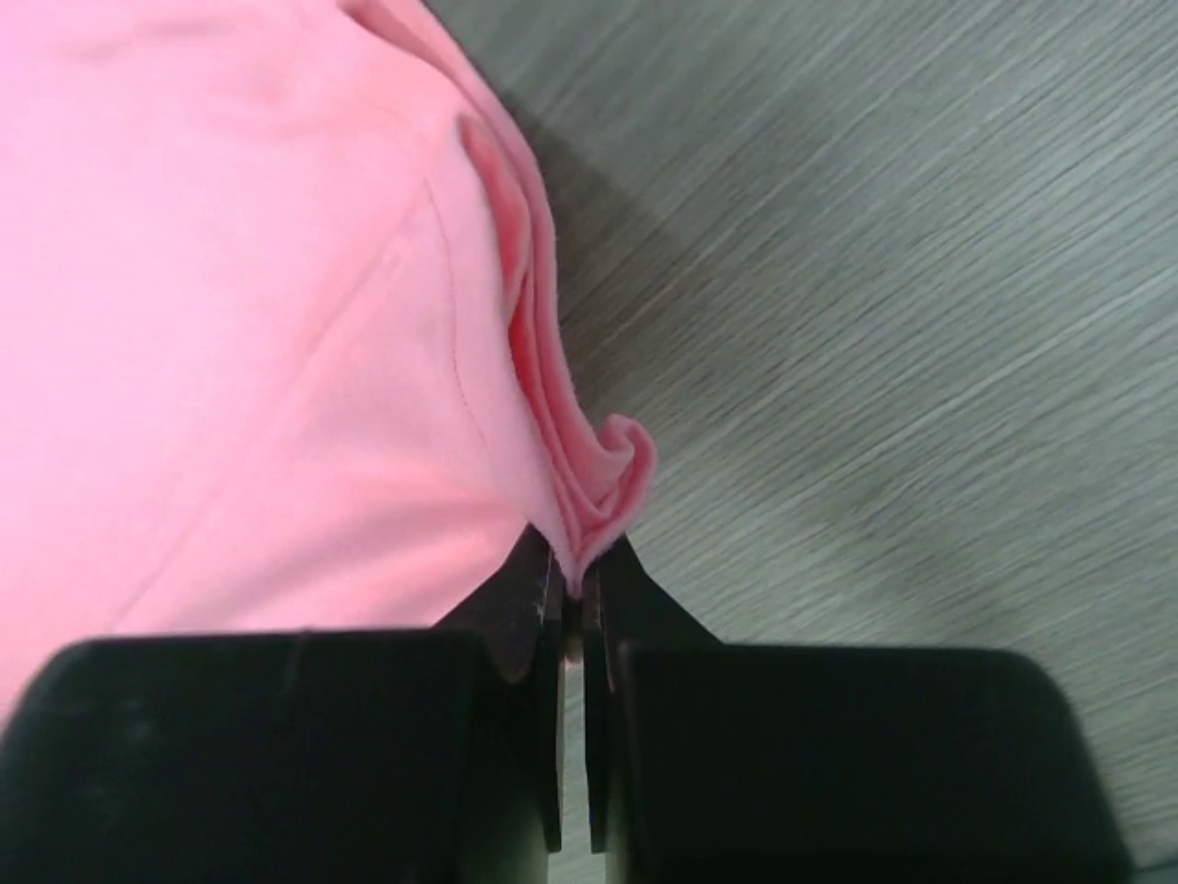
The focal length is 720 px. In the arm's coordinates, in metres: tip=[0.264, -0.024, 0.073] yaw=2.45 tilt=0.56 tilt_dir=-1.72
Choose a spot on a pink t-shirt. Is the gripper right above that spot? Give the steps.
Pink t-shirt: at (291, 413)
Where the gripper would land: (651, 420)
Offset right in the image ≈ -0.117 m
Offset up in the image ≈ -0.010 m
Image right, in the arm's axes = (cos(yaw), sin(yaw)) = (cos(2.45), sin(2.45)) = (-0.770, 0.638)
Image up, in the arm's axes = (-sin(yaw), cos(yaw)) = (-0.638, -0.770)
Move = offset right × image right + offset up × image up = -0.117 × (-0.770, 0.638) + (-0.010) × (-0.638, -0.770) = (0.096, -0.067) m
New position = tip + move = (0.264, -0.024) + (0.096, -0.067) = (0.360, -0.091) m
Length of the move = √(0.096² + (-0.067)²) = 0.117 m
Lined up (within 0.02 m)? 0.117 ≥ 0.02, so no
